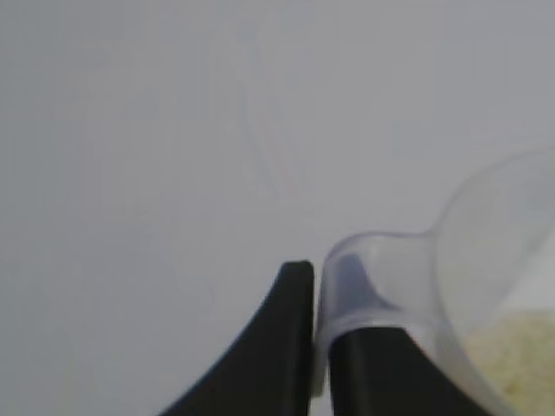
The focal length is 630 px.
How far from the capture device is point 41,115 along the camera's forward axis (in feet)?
1.49

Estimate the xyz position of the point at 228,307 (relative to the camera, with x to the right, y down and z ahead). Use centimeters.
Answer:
(-3.5, 7.3, 47.1)

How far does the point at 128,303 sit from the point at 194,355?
0.06 meters

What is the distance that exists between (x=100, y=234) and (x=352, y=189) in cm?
18.3

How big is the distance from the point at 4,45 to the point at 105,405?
10.39 inches

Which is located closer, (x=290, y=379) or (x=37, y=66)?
(x=290, y=379)

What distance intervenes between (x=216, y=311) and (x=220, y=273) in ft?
0.09

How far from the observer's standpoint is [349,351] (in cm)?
8.9

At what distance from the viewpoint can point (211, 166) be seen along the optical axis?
0.46 m

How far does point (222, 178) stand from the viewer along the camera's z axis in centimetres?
46.4

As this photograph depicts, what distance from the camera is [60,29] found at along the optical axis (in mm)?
448

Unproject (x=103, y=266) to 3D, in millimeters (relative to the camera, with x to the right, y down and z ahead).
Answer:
(-123, 41, 461)

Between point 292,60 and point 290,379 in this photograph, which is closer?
point 290,379

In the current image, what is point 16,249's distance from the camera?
1.483ft

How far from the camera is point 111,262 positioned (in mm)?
462

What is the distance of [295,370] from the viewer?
0.09 m

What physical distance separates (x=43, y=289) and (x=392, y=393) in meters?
0.42

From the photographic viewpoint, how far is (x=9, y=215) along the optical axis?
1.475 ft

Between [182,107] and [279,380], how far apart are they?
39.4 centimetres

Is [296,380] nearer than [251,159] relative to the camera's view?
Yes

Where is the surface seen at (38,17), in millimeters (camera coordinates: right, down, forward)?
(-167, -134, 447)
